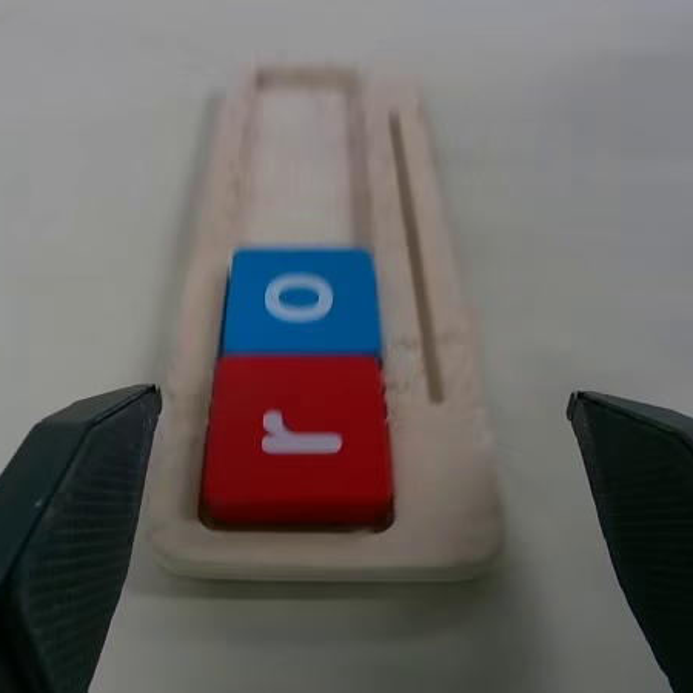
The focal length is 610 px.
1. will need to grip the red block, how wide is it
About 3.1 cm
